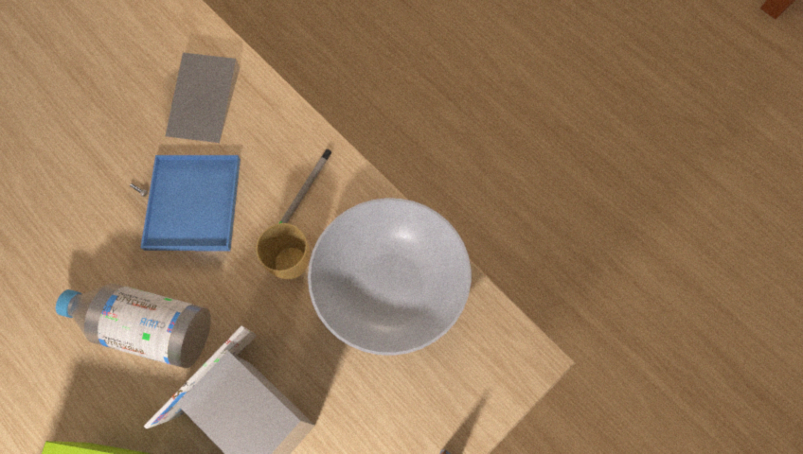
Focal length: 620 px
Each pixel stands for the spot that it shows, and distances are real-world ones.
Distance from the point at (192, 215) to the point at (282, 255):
12.7 centimetres
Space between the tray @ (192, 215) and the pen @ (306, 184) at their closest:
4.9 centimetres
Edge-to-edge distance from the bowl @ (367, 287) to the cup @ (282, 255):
0.5 centimetres
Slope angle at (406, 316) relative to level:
10°
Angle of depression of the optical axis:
70°
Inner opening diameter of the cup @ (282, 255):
5.4 centimetres
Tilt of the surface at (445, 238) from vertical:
31°
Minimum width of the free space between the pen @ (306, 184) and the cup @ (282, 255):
1.3 centimetres
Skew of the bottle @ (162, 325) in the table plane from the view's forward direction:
74°
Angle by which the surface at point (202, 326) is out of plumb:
0°
